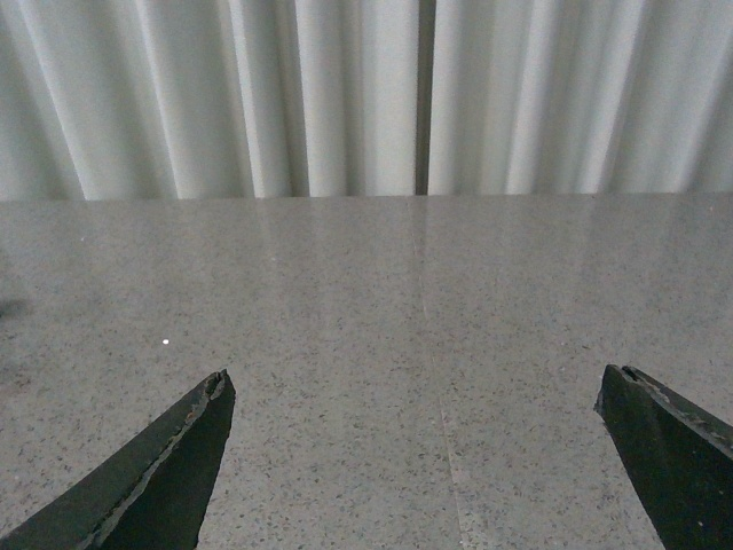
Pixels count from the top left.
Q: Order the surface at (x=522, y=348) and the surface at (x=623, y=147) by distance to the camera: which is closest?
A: surface at (x=522, y=348)
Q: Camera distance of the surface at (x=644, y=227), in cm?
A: 56.3
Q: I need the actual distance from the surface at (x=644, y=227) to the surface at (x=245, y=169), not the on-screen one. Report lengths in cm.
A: 56.3
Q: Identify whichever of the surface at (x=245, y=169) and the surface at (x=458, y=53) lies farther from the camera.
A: surface at (x=245, y=169)
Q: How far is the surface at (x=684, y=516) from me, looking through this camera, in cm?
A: 7.8
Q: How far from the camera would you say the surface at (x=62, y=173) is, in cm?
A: 70.3
